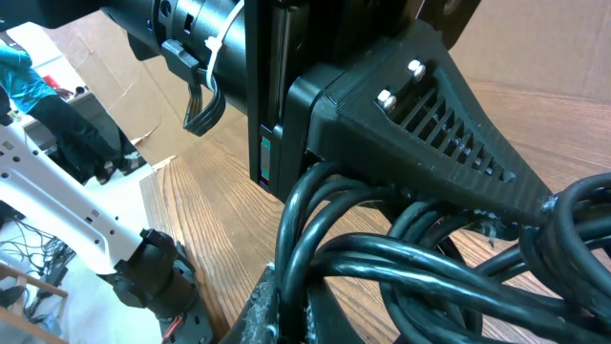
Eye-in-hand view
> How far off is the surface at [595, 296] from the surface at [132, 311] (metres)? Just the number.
2.017
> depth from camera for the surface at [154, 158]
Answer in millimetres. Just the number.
935
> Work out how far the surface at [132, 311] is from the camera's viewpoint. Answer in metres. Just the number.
1.668
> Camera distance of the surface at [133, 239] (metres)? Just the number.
0.389
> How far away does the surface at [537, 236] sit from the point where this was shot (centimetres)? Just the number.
9.3
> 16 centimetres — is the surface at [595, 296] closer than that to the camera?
Yes.
